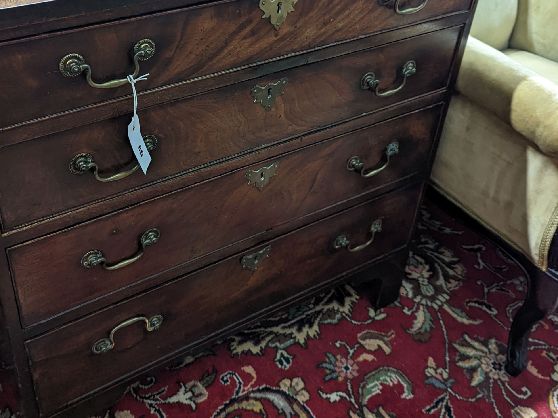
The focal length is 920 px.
### Could you tell me how long the white paper auction tag at [137, 131] is in the real world? In meters, please.
0.13 meters

### Depth check: which is nearer the camera, the white string tie at [134, 88] or the bottom drawer at [212, 299]?
the white string tie

### Give me the depth of the white paper auction tag at [137, 131]. In meters, please.
1.17 meters

